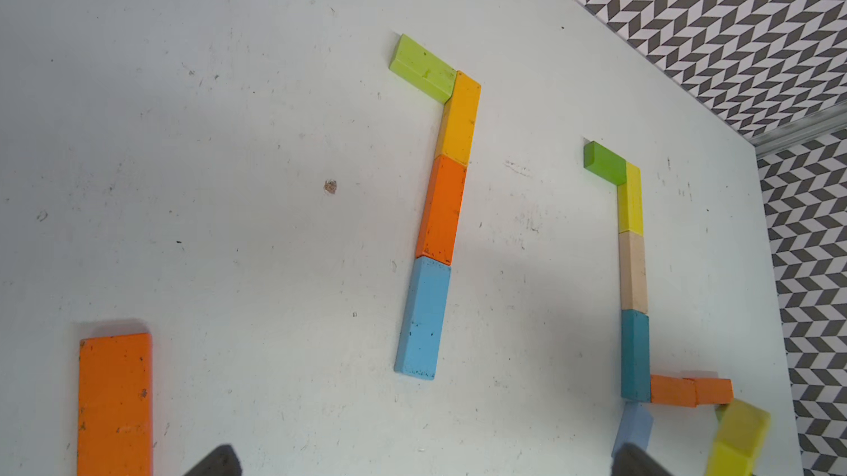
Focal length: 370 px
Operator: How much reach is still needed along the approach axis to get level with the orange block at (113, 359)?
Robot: Around 3.5 in to go.
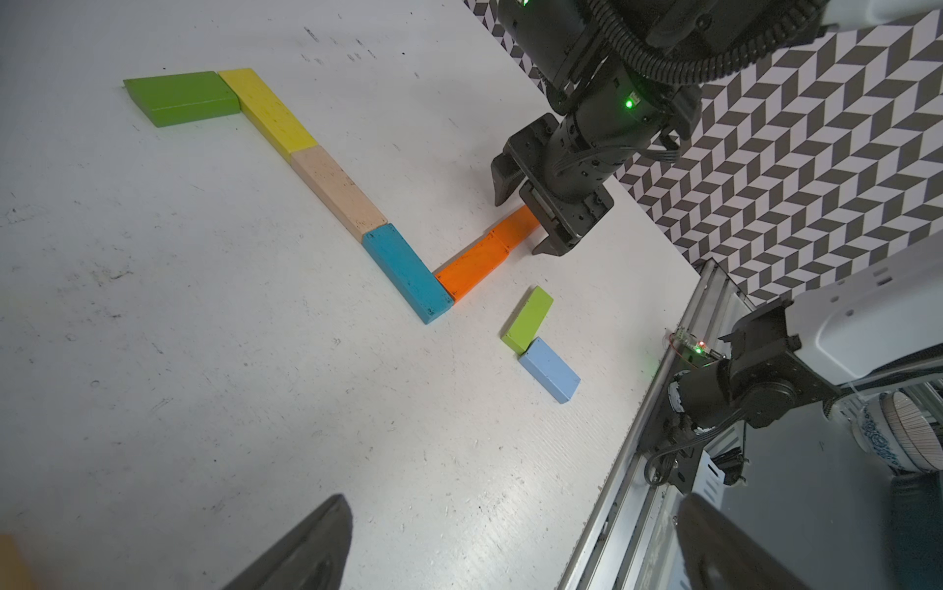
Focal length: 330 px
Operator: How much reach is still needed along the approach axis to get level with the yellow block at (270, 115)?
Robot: Around 10.6 in to go.
